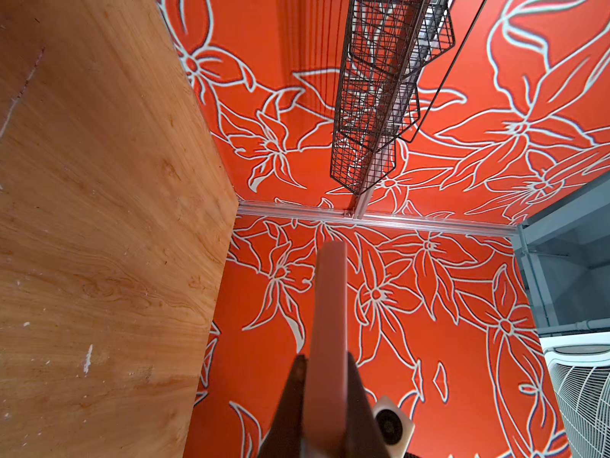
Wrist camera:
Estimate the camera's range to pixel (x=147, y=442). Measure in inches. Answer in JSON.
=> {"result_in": 17.3}
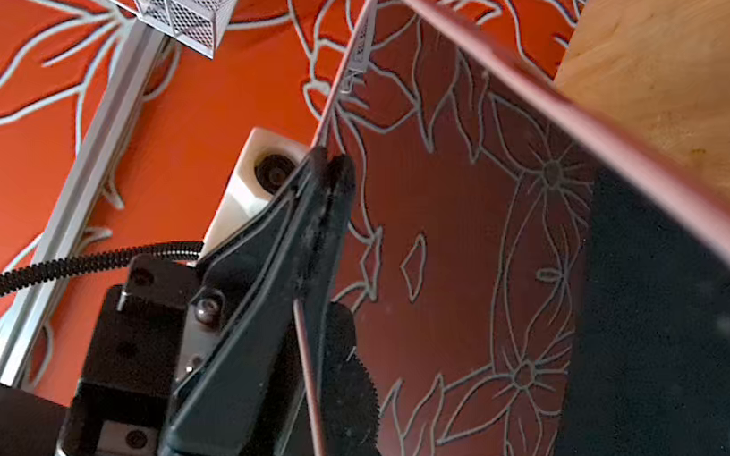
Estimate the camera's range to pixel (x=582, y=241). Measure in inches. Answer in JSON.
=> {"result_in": 2.4}
